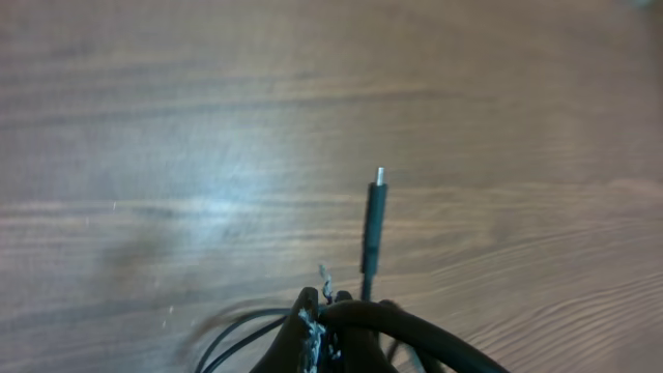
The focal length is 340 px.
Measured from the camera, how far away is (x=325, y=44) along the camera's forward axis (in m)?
0.345

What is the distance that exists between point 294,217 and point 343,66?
0.165 metres

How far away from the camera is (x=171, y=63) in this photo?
10.91 inches

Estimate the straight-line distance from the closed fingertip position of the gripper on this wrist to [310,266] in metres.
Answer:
0.215

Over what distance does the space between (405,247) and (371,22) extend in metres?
0.250

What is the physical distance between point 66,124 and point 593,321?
661mm

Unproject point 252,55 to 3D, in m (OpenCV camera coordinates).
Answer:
(-0.074, -0.121, 0.308)

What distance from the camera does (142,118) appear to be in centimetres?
26.2

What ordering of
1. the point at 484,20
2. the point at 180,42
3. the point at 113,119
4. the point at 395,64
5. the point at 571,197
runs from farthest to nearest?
the point at 571,197, the point at 484,20, the point at 395,64, the point at 180,42, the point at 113,119

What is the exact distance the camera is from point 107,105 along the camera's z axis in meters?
0.253

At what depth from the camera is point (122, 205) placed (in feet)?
0.816

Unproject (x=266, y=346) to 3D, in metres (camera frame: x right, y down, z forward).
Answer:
(-0.055, 0.133, 0.280)

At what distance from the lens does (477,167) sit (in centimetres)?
41.8

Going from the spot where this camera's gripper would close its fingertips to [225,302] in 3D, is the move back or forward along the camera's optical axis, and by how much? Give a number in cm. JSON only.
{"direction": "forward", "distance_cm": 17.6}

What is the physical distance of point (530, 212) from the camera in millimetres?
452

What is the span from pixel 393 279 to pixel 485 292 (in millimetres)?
134

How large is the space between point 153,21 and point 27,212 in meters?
0.172

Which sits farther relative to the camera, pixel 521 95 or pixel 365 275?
pixel 521 95

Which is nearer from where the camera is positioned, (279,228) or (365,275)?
(279,228)

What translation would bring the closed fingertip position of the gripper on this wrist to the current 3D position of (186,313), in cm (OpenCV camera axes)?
(-11.1, 6.4, 16.3)

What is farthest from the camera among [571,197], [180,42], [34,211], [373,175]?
[571,197]

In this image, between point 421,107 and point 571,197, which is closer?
point 421,107

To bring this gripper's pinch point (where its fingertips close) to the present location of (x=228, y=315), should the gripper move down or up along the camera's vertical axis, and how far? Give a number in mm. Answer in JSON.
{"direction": "down", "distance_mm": 70}

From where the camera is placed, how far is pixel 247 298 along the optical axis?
278 mm

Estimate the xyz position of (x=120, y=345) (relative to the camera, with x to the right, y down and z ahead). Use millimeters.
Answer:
(-150, 113, 236)

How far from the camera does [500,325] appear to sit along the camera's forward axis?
40.0 centimetres

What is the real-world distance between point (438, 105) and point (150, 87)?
12.02 inches
